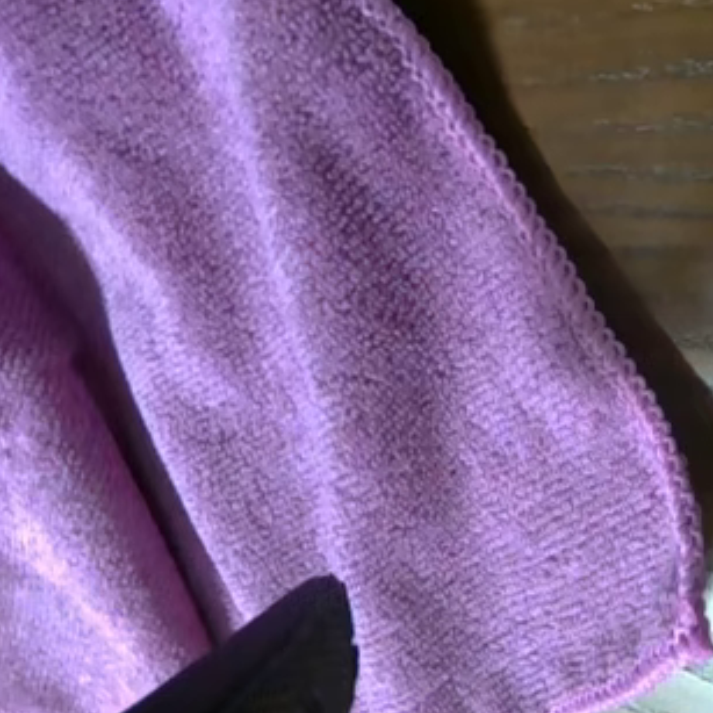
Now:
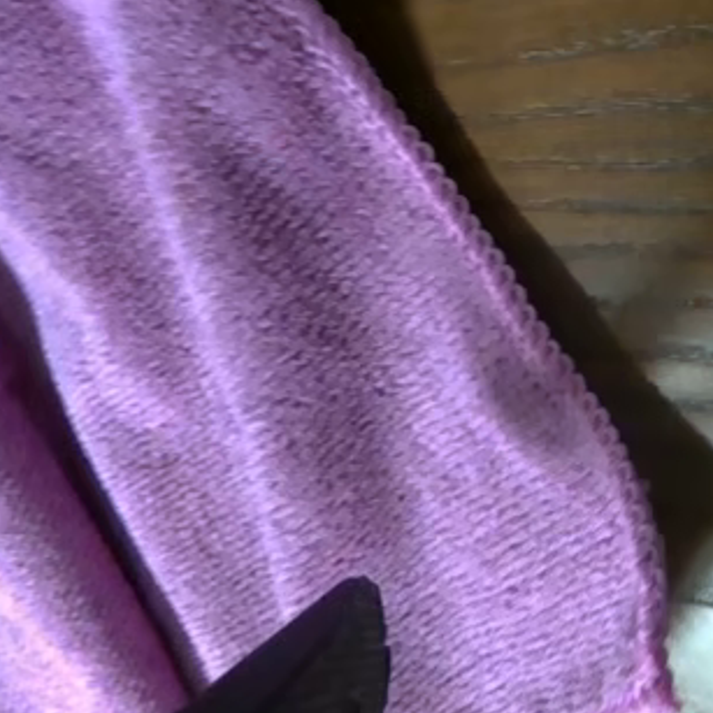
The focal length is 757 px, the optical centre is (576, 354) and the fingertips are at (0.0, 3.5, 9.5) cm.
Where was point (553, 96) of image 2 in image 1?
[617, 114]
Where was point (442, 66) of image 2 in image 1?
[518, 84]
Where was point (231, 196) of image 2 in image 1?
[324, 191]
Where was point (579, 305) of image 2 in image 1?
[629, 298]
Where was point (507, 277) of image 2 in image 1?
[569, 271]
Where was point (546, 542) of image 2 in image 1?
[588, 514]
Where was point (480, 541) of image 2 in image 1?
[524, 514]
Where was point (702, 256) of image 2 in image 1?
out of view
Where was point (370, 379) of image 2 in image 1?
[432, 362]
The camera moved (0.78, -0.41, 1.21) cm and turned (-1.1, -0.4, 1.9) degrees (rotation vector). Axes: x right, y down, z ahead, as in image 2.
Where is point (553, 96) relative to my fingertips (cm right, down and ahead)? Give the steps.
Match in image 1: (617, 114)
Lens distortion: small
With the camera's turn undone = (617, 114) rotated by (1.1, 0.4, -1.9) degrees = (614, 96)
Shift in x = 614 - 553 = 61 px
Pixels from centre = 614 - 576 = 38 px
Depth = (focal length * move right - pixels from centre * move ahead) / shift = (757 * 0.78 - 38 * 1.21) / 61 = (590.46 - 45.98) / 61 = 544.48 / 61 = 8.9 cm
Right of the camera = (x - centre x) * depth / focal length = (553 - 576) * 8.9 / 757 = -0.3 cm
Down from the camera = (y - centre y) * depth / focal length = (96 - 354) * 8.9 / 757 = -3.0 cm
Offset = (right, down, depth) - fingertips = (-0.3, -3.0, 8.9) - (0.0, 3.5, 9.5) = (-0.3, -6.5, -0.6) cm
Would the fingertips close on that exact spot? no
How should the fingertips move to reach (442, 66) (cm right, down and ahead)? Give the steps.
Match in image 1: (518, 84)
Lens distortion: small
With the camera's turn undone = (518, 84) rotated by (1.1, 0.4, -1.9) degrees = (514, 70)
Shift in x = 514 - 442 = 72 px
Pixels from centre = 514 - 576 = -62 px
Depth = (focal length * move right - pixels from centre * move ahead) / shift = (757 * 0.78 - (-62) * 1.21) / 72 = (590.46 - (-75.02)) / 72 = 665.48 / 72 = 9.2 cm
Right of the camera = (x - centre x) * depth / focal length = (442 - 576) * 9.2 / 757 = -1.6 cm
Down from the camera = (y - centre y) * depth / focal length = (66 - 354) * 9.2 / 757 = -3.5 cm
Offset = (right, down, depth) - fingertips = (-1.6, -3.5, 9.2) - (0.0, 3.5, 9.5) = (-1.6, -7.0, -0.3) cm
Would the fingertips close on that exact spot? no
